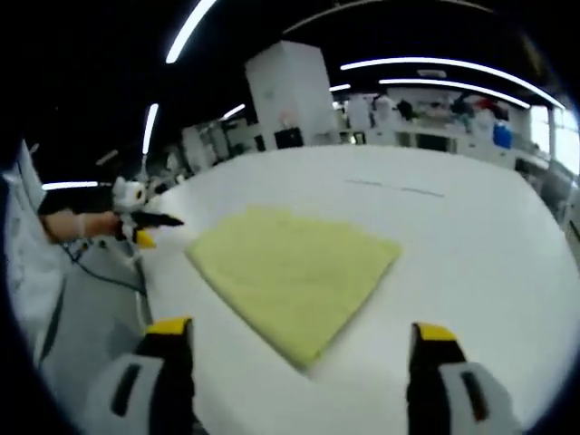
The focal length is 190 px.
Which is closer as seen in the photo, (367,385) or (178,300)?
(367,385)

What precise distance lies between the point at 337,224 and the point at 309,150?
932 mm

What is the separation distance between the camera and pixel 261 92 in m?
2.537

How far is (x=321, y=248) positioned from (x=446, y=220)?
24.6cm

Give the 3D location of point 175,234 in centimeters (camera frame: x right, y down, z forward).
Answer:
(-37.2, -0.2, 48.8)

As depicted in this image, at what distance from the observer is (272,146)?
306.9cm

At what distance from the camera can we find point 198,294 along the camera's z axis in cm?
26.1

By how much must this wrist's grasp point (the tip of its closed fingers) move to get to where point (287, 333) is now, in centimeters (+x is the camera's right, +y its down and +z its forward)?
(-2.3, 4.8, 5.3)

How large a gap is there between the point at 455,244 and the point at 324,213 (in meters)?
0.258

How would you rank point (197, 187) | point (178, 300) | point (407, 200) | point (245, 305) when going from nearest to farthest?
point (245, 305), point (178, 300), point (407, 200), point (197, 187)

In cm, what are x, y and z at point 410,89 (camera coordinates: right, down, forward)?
(347.6, -451.7, 379.6)

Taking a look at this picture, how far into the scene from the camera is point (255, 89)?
255.3cm

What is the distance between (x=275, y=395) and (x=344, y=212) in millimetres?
333

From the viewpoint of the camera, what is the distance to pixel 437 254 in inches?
8.75

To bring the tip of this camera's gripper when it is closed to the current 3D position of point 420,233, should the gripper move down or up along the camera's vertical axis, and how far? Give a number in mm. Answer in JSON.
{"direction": "up", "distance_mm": 58}

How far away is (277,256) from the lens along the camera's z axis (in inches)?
11.75

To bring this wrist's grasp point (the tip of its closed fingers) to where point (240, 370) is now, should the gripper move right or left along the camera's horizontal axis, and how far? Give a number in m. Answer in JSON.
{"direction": "left", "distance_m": 0.071}

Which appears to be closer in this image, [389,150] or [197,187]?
[389,150]

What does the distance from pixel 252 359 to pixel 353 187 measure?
452 mm

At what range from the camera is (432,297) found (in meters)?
0.172

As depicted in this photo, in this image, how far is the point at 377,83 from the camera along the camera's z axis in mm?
4016

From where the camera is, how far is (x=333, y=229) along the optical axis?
1.060 feet

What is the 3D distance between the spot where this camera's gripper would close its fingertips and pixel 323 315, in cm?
7.0

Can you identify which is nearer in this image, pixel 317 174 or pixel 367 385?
pixel 367 385

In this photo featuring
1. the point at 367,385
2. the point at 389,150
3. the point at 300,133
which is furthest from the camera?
the point at 300,133

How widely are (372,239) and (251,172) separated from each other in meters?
0.800

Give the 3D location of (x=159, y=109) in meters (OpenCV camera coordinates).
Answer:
(-3.534, -3.207, 3.051)
